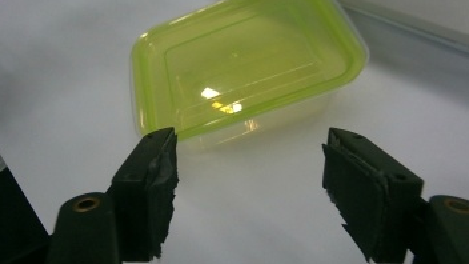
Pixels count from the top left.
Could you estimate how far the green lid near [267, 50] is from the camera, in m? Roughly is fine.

Estimated at 0.23 metres.

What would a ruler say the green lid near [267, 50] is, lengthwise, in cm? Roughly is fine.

Somewhere around 16 centimetres.

